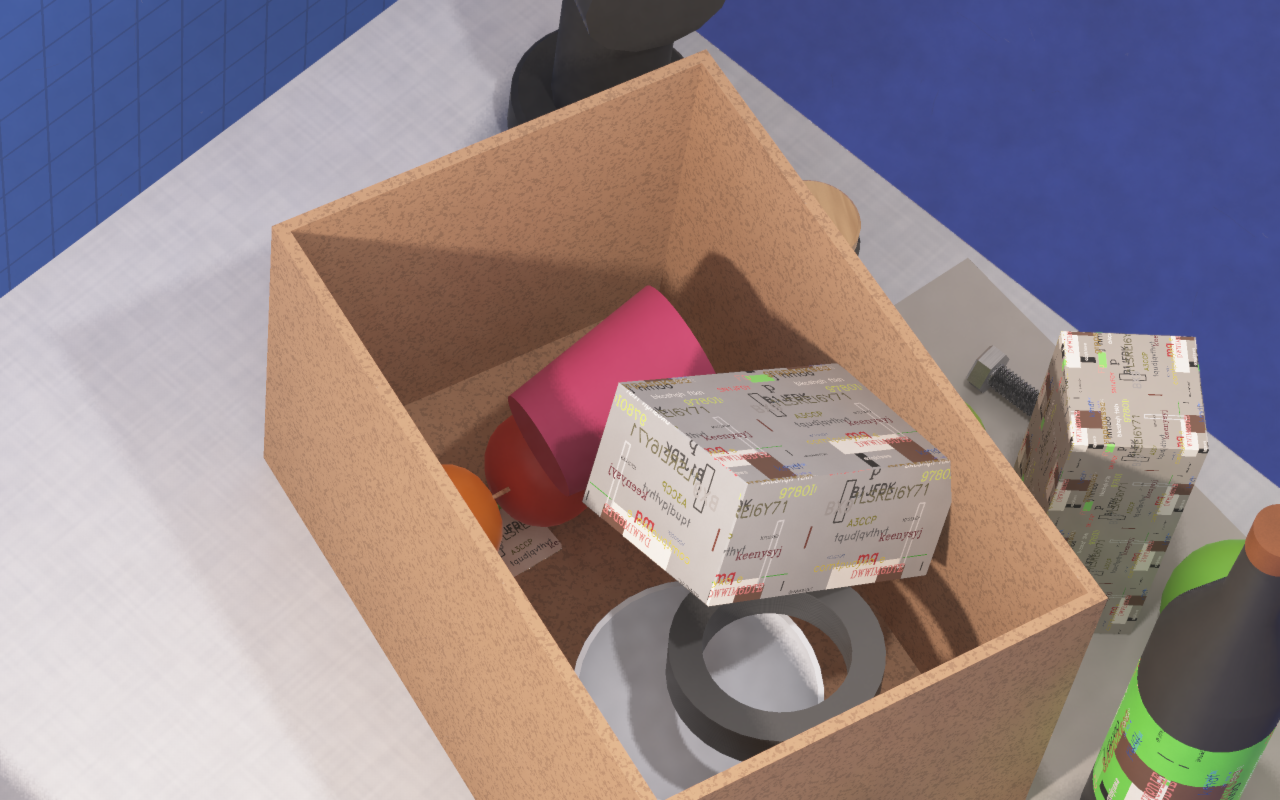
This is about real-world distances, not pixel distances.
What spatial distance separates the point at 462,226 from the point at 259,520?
0.687ft

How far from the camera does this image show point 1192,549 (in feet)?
6.95

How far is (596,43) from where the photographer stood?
212.4cm

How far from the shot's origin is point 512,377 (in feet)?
6.99

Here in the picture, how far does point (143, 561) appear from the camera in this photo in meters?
2.04

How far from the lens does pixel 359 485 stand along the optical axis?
194.6cm

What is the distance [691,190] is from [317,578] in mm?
296

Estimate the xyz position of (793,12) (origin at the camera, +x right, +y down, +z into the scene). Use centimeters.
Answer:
(13.1, -33.0, 320.0)

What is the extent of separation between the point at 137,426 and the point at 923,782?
1.631ft

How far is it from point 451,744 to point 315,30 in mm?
473

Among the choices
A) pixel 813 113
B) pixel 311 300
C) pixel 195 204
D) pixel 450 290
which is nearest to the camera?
pixel 311 300

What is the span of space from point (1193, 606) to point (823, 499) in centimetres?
18.9

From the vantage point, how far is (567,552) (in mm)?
2070

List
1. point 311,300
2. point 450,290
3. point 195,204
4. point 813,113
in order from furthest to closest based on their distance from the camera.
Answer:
point 813,113, point 195,204, point 450,290, point 311,300

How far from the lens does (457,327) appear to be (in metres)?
2.07

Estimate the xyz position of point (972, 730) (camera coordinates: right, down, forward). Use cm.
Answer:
(16.7, 16.6, 188.0)

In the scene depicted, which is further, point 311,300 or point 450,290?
point 450,290

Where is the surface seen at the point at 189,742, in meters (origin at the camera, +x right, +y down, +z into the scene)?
(-0.238, 0.181, 1.986)

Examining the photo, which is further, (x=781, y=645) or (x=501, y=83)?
(x=501, y=83)

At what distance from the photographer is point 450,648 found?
191.8 cm

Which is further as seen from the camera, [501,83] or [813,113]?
[813,113]

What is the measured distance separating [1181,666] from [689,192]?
0.41 meters

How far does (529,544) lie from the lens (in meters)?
2.07
